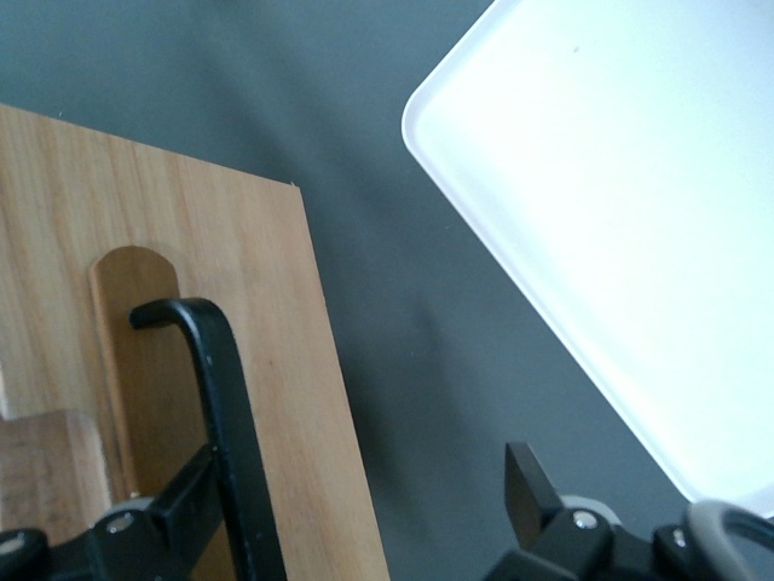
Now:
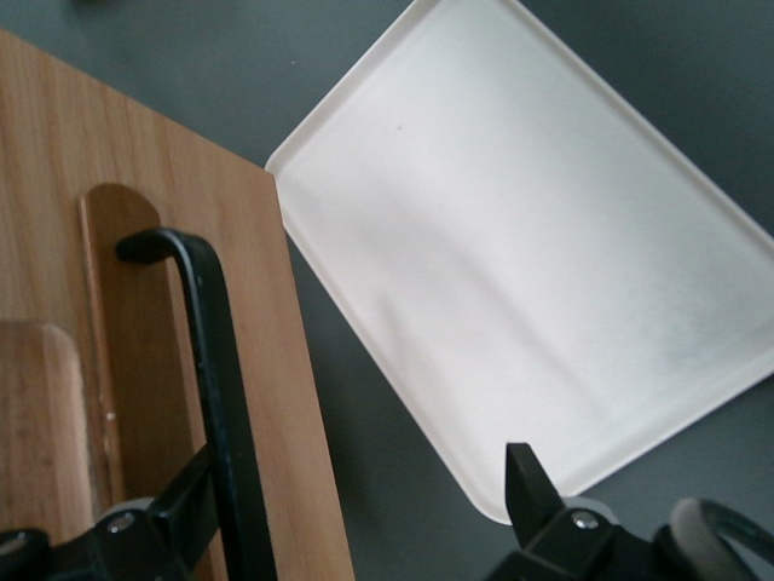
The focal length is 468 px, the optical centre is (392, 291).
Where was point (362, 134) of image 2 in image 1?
[528, 61]
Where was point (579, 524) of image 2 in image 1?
on the gripper
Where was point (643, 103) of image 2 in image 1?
out of view
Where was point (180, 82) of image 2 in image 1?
[296, 17]
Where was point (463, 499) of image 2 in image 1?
[663, 485]
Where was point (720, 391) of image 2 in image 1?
out of view
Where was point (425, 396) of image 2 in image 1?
[614, 368]
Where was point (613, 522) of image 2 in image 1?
on the gripper
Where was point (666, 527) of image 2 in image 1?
on the gripper
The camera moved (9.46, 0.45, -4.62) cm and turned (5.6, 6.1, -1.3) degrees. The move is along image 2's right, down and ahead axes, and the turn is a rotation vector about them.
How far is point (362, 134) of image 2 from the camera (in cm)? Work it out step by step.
Same point in image 1: (528, 61)
Lens distortion: small
Corrected for the turn = (528, 61) rotated by (-5.6, -6.1, 1.3) degrees = (475, 122)
Shift in x = 475 - 362 = 113 px
Pixels from centre = 475 - 392 = 83 px
Depth = (focal length * move right - pixels from centre * move ahead) / shift = (468 * 9.46 - 83 * (-4.62)) / 113 = (4427.28 - (-383.46)) / 113 = 4810.74 / 113 = 42.6 cm
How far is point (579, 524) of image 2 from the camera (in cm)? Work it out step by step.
Same point in image 1: it moves with the camera, so can't triangulate
Depth by eye ~ 9.3 cm
